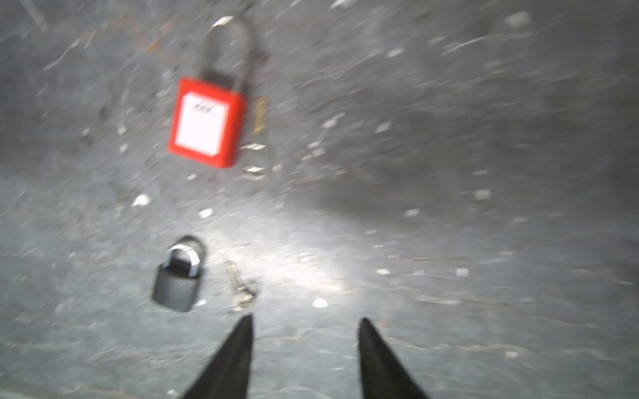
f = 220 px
### Which of the small key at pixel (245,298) and the red padlock at pixel (209,107) is the more distant one from the gripper's fingertips? Return JSON.
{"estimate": "red padlock"}

### Is the black padlock at pixel (178,277) to the right or left of the gripper in the image? Return JSON.
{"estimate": "left"}

### If the red padlock at pixel (209,107) were slid to the black padlock at pixel (178,277), which way would it move in the image, down or up? Return JSON.
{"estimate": "down"}

